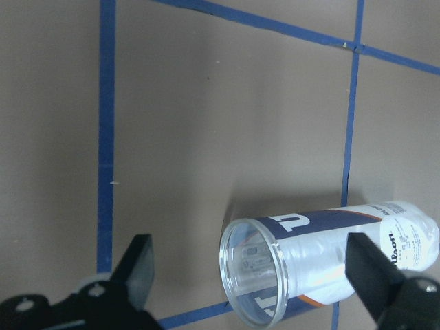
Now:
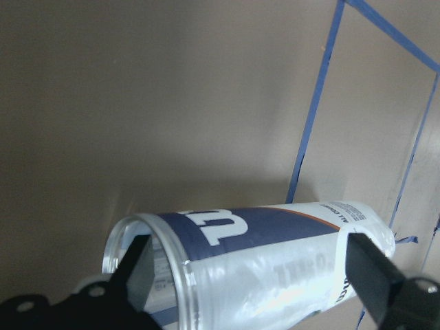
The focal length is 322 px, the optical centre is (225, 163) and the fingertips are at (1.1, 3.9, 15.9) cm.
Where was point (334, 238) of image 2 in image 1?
[377, 225]
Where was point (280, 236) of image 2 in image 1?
[333, 225]
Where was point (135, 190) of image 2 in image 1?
[235, 205]
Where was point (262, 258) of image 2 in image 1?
[322, 239]
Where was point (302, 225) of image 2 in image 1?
[350, 218]
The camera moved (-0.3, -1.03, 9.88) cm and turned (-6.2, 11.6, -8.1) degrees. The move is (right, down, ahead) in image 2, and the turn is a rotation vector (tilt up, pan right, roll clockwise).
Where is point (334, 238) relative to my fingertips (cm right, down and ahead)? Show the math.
Same point in image 1: (377, 225)
Lens distortion: small
Corrected for the turn = (377, 225) rotated by (6.2, -11.6, 8.1) degrees = (295, 201)
Shift in x = 295 - 334 = -39 px
Pixels from centre = 295 - 225 = 70 px
Depth = (focal length * move right - pixels from centre * move ahead) / shift = (322 * (-0.3) - 70 * 9.88) / (-39) = (-96.6 - 691.6) / (-39) = -788.2 / (-39) = 20.2 cm
Right of the camera = (x - centre x) * depth / focal length = (334 - 225) * 20.2 / 322 = 6.8 cm
Down from the camera = (y - centre y) * depth / focal length = (238 - 163) * 20.2 / 322 = 4.7 cm
From the fingertips = (right, down, depth) - fingertips = (6.8, 4.7, 20.2) - (1.1, 3.9, 15.9) = (5.7, 0.8, 4.3) cm
Between the fingers? no
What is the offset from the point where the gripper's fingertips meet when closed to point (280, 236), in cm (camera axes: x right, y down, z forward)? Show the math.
Same point in image 1: (333, 225)
Lens distortion: small
Corrected for the turn = (333, 225) rotated by (6.2, -11.6, 8.1) degrees = (257, 197)
Shift in y = 197 - 236 = -39 px
Pixels from centre = 197 - 163 = 34 px
Depth = (focal length * move down - pixels from centre * move ahead) / shift = (322 * (-1.03) - 34 * 9.88) / (-39) = (-331.66 - 335.92) / (-39) = -667.58 / (-39) = 17.1 cm
Right of the camera = (x - centre x) * depth / focal length = (280 - 225) * 17.1 / 322 = 2.9 cm
Down from the camera = (y - centre y) * depth / focal length = (236 - 163) * 17.1 / 322 = 3.9 cm
From the fingertips = (right, down, depth) - fingertips = (2.9, 3.9, 17.1) - (1.1, 3.9, 15.9) = (1.8, 0.0, 1.2) cm
Between the fingers? maybe
